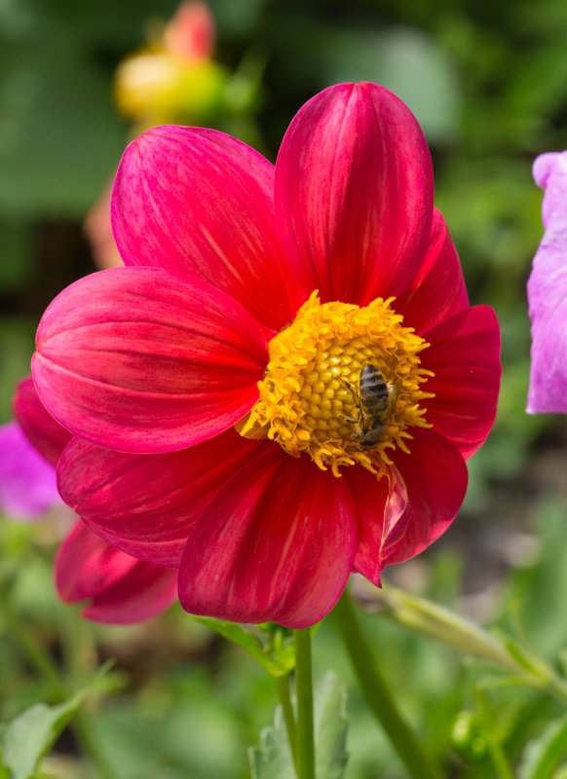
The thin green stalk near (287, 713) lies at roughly 218 mm from the camera.
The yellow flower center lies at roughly 212 mm from the camera.
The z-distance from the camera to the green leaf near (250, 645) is 217 mm.
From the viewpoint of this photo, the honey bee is 210 mm away.
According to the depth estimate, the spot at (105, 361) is 199 mm from the camera.
